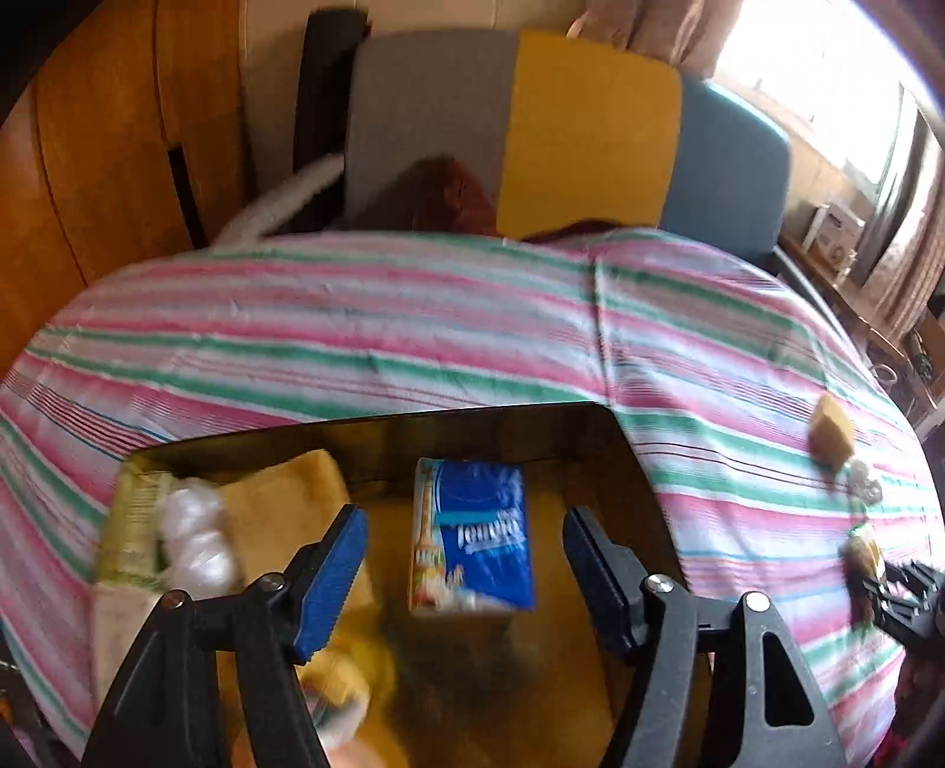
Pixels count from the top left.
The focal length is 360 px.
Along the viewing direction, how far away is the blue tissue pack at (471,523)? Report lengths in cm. 15.0cm
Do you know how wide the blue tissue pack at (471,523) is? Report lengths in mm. 49mm
